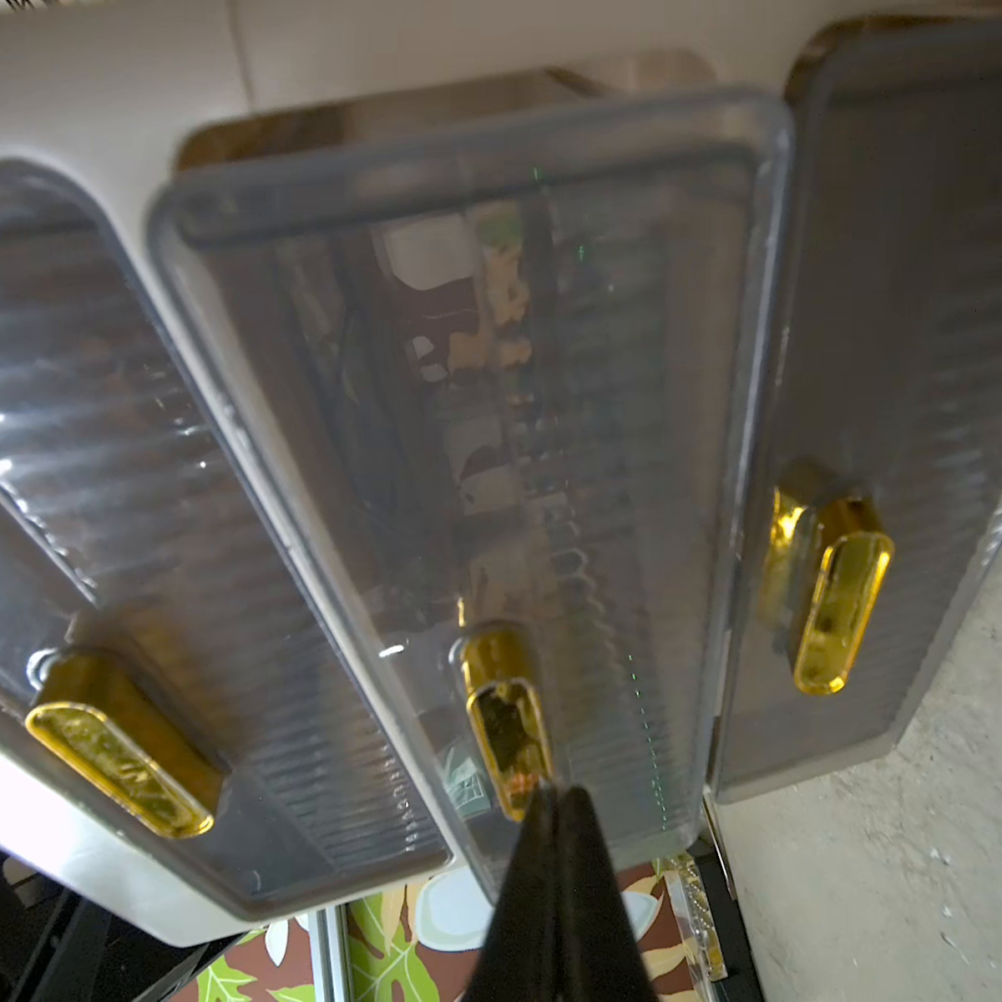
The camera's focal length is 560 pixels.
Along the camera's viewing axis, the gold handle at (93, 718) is 4 in out.
